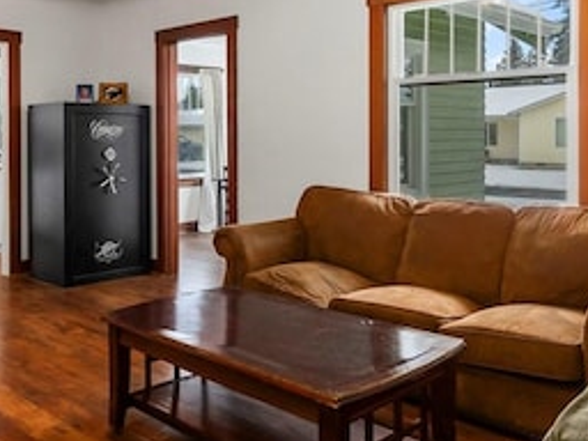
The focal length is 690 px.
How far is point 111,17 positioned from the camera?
598 centimetres

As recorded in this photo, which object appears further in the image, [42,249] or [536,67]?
[42,249]

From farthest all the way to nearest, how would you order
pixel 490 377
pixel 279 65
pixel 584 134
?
pixel 279 65 → pixel 584 134 → pixel 490 377

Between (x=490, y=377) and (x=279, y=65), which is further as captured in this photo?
(x=279, y=65)

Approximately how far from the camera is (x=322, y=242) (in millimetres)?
4138

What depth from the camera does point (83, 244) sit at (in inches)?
211

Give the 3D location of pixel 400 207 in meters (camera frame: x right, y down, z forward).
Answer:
(0.57, -0.09, 3.94)

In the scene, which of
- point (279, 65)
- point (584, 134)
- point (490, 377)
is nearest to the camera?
point (490, 377)

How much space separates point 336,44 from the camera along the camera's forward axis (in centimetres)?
442

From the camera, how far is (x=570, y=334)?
9.17 feet

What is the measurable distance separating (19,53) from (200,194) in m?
3.18

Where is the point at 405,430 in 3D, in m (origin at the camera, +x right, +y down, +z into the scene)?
(0.36, 0.70, 2.46)

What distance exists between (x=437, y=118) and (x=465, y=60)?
0.37 m

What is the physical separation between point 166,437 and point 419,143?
2399 mm

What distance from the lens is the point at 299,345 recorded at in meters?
2.40

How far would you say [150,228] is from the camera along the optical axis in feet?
19.3

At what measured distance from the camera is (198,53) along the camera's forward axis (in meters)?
7.73

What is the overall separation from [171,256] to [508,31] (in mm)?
3271

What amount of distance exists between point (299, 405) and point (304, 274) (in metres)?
1.59

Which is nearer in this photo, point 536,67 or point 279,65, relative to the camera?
point 536,67

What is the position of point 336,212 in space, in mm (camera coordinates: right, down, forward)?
(229, -61, 4107)

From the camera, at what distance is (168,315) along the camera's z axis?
2757mm

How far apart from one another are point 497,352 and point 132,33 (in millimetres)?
4281
